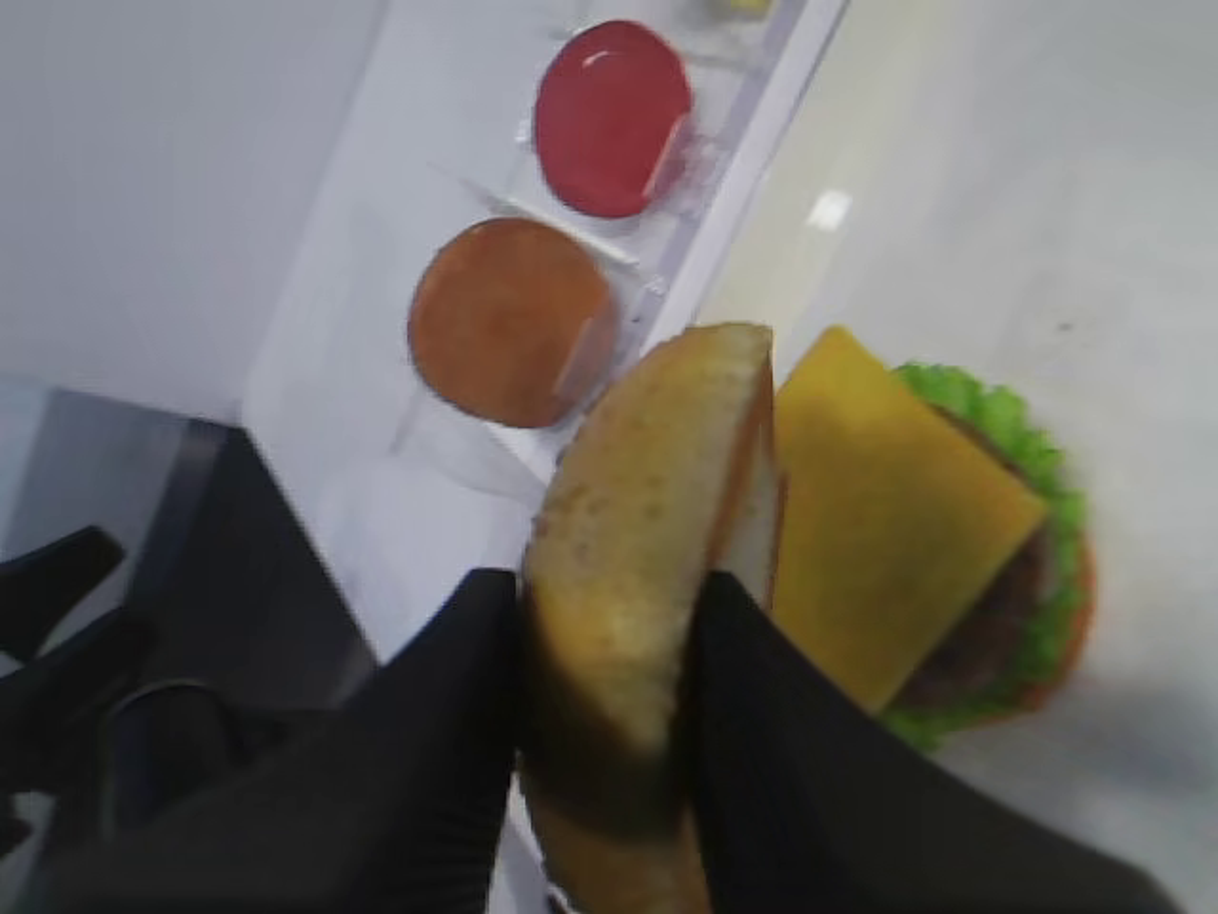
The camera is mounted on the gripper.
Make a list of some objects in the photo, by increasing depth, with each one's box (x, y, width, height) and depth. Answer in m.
brown burger patty: [894, 409, 158, 301], 0.247 m
yellow cheese slice: [775, 328, 270, 384], 0.258 m
green lettuce: [879, 364, 210, 386], 0.267 m
red tomato slice: [533, 21, 160, 196], 0.402 m
brown round patty: [407, 219, 210, 208], 0.407 m
clear plastic tray: [453, 0, 390, 478], 0.420 m

